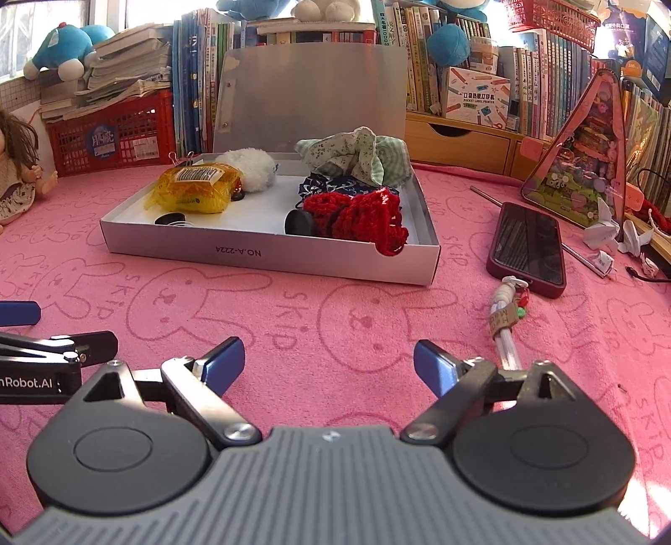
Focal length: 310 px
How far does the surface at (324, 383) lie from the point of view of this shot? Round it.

0.16 m

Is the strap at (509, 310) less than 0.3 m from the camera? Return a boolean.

true

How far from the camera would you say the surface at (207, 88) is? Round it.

0.46 m

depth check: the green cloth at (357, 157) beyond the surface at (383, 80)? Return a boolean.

false

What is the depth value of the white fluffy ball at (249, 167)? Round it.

0.35 m

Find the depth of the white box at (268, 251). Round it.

0.22 m

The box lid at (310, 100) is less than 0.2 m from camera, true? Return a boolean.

false

